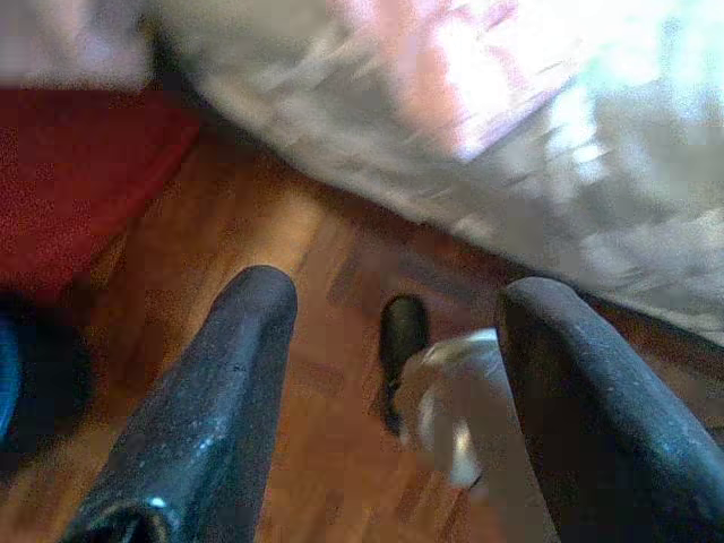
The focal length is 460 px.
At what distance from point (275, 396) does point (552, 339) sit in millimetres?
50

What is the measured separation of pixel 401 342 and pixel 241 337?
1.876ft

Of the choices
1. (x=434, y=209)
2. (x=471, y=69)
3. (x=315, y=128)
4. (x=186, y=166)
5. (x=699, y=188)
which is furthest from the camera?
(x=186, y=166)

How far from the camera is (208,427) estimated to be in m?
0.06

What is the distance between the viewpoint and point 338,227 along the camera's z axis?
2.183 ft

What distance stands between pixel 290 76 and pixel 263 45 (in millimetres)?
22

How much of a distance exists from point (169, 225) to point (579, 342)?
68.4 cm

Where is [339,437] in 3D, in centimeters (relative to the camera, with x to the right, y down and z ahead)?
(-3.9, 24.1, 66.9)

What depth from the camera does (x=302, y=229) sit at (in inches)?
26.20

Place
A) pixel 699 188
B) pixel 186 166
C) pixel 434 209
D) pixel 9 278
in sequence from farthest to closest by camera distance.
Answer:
pixel 186 166 → pixel 9 278 → pixel 434 209 → pixel 699 188

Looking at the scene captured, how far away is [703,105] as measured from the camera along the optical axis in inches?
9.15

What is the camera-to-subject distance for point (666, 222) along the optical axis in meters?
0.27

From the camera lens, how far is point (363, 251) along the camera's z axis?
26.21 inches

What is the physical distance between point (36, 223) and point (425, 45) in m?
0.49

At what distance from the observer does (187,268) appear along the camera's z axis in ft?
2.20

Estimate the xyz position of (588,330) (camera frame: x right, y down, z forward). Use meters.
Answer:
(0.036, 0.009, 0.074)

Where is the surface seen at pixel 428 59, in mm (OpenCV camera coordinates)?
(30, -104, 219)

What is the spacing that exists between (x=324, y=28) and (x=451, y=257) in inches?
18.42

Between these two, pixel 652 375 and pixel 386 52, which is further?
pixel 386 52

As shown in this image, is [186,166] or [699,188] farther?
[186,166]

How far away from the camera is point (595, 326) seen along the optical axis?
0.08m

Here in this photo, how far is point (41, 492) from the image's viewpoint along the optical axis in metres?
0.67

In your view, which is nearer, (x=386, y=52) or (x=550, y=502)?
(x=550, y=502)
